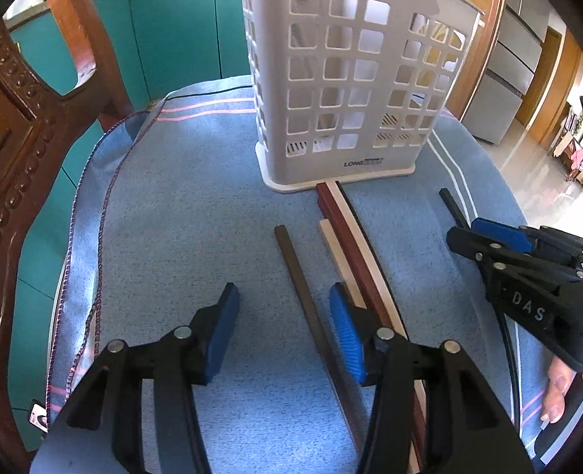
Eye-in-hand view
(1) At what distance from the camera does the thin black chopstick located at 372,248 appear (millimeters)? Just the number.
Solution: 135
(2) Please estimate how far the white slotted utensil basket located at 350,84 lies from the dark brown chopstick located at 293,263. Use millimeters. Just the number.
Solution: 102
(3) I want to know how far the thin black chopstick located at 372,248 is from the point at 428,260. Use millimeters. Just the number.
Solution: 42
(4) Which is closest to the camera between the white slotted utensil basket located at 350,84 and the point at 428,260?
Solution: white slotted utensil basket located at 350,84
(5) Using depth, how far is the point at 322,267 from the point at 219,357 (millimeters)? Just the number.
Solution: 76
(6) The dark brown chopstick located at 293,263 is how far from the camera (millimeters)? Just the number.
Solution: 129
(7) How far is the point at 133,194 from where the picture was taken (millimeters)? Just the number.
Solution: 135
